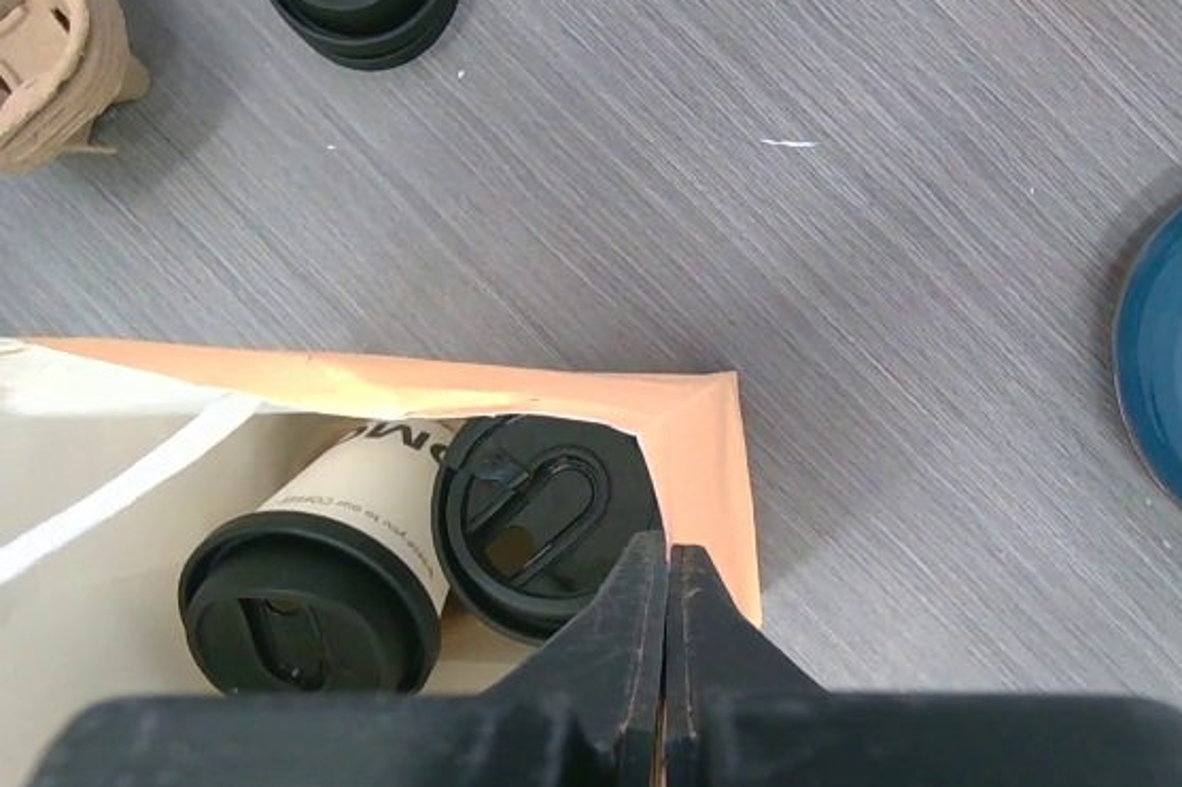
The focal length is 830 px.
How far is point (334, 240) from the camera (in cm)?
40.6
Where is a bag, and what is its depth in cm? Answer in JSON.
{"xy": [138, 446], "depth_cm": 27.2}
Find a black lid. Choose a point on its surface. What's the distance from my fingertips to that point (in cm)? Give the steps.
Where the fingertips would meet: at (666, 562), depth ≈ 14.9 cm
Black lid: at (370, 11), depth ≈ 36.5 cm
Forward = object depth − fingertip depth = 36.5 − 14.9 = 21.6 cm
Right of the fingertips ≈ -13.6 cm
Down from the fingertips ≈ -21.8 cm
Total distance = √(forward² + right² + down²) = √(21.6² + (-13.6)² + (-21.8)²) = 33.6 cm
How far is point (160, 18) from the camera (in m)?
0.405
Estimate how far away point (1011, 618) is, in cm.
39.3
